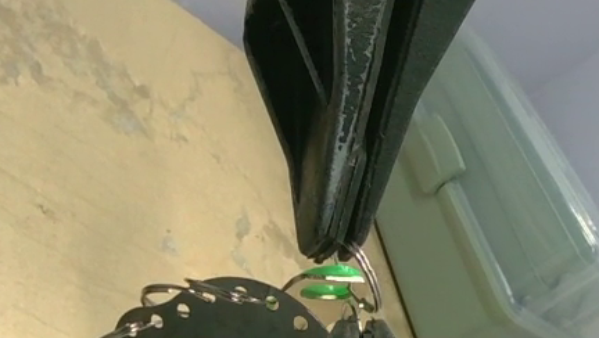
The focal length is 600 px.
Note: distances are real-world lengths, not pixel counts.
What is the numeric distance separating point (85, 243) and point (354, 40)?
0.29 meters

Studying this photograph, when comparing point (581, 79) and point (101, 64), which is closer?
point (101, 64)

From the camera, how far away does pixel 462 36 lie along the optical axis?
764 millimetres

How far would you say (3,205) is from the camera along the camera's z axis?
35.3 centimetres

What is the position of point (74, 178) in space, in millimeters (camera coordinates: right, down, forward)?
(-143, 6, 406)

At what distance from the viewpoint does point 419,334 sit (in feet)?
2.02

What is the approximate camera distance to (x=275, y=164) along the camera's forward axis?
24.73 inches

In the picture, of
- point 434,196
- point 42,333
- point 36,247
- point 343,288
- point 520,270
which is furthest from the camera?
point 434,196

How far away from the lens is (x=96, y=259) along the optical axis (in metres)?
0.38

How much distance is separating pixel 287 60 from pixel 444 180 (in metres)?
0.51

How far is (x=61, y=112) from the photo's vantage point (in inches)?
17.16

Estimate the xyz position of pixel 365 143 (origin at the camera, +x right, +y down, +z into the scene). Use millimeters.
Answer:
(16, -6, 145)

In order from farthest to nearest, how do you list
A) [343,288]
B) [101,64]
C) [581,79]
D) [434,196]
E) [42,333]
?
1. [581,79]
2. [434,196]
3. [101,64]
4. [42,333]
5. [343,288]

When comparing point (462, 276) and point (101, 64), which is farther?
point (462, 276)

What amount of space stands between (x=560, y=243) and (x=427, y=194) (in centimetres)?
16.4

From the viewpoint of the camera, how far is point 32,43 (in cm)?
45.7

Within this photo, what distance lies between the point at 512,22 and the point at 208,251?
58.5 centimetres

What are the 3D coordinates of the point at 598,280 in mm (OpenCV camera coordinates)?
(295, 110, 559)

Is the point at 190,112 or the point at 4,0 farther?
the point at 190,112

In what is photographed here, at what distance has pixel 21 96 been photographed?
16.42 inches

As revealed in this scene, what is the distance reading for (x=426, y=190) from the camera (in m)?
0.66

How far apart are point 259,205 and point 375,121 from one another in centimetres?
41.6

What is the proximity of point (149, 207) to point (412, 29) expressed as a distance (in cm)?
33.5
